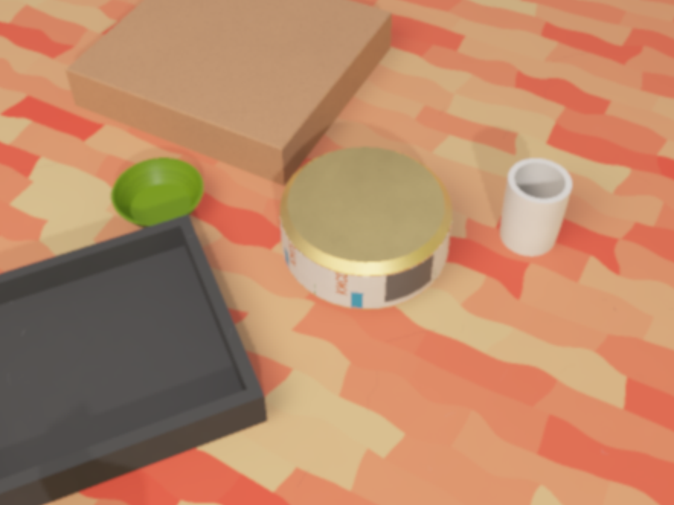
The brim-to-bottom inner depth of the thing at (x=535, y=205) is 4 centimetres.
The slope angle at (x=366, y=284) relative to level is 90 degrees.
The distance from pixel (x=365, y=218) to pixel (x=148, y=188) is 13 centimetres.
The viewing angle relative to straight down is 39 degrees.
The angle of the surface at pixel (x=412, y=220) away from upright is 90 degrees.
